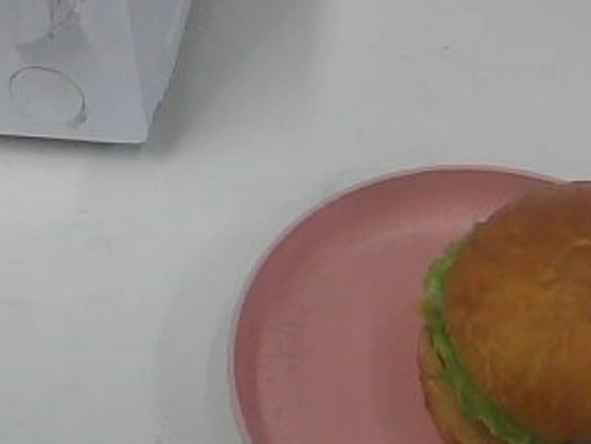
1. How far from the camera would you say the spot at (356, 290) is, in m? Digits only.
0.452
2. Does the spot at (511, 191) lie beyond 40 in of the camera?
No
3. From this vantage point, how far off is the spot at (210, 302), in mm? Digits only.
454
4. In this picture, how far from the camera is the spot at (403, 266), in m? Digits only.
0.461
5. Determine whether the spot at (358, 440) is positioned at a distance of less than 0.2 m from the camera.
No
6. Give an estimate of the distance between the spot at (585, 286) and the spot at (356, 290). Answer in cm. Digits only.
13.6
